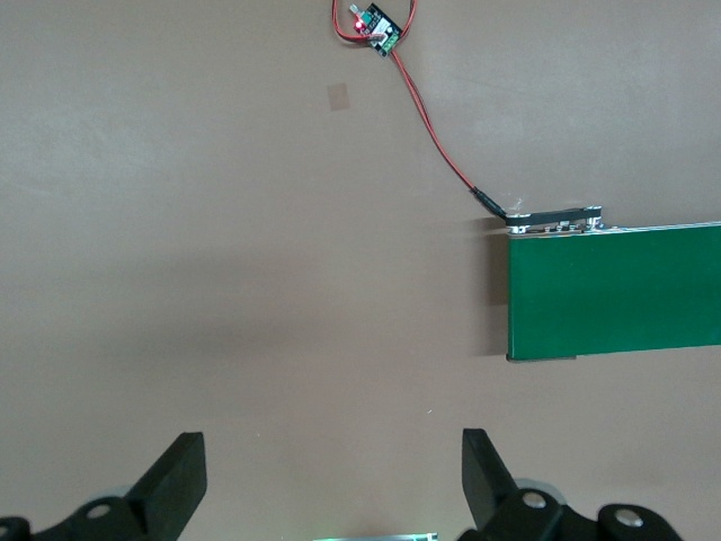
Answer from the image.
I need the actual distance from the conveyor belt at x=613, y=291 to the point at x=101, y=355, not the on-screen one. Roughly 0.666 meters in a straight line.
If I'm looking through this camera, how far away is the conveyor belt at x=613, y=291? Maybe 0.506 meters.
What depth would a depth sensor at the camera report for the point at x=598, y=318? It's roughly 0.513 meters from the lens.
